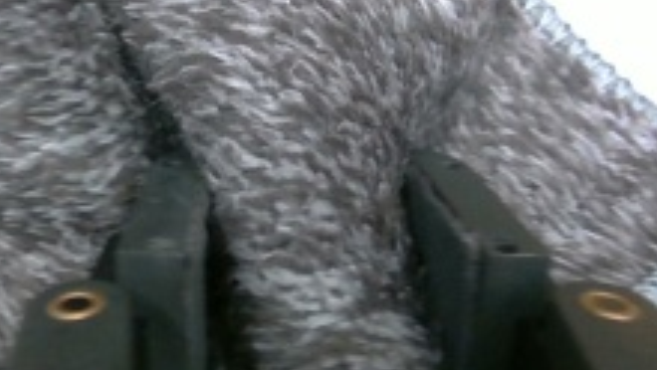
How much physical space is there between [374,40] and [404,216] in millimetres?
25

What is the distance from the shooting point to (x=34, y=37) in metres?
0.090

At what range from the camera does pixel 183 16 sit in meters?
0.090

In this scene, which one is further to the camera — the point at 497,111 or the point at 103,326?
the point at 497,111

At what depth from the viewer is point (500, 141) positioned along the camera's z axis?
104 millimetres

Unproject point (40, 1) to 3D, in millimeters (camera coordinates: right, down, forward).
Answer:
(-43, -27, 91)

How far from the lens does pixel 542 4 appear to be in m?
0.111

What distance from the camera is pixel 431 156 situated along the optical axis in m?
0.098

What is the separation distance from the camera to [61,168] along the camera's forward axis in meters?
0.089

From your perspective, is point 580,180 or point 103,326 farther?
point 580,180

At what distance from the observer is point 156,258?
70mm

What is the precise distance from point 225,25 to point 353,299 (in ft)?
0.136

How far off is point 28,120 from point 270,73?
0.036 m

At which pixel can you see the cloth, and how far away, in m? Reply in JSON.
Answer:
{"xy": [276, 99], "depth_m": 0.088}

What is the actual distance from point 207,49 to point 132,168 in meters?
0.020

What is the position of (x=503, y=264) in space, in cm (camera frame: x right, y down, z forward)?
(1.9, 0.9, 7.5)

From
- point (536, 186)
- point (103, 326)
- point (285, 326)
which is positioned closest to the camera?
point (103, 326)

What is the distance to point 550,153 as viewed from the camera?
10.4cm
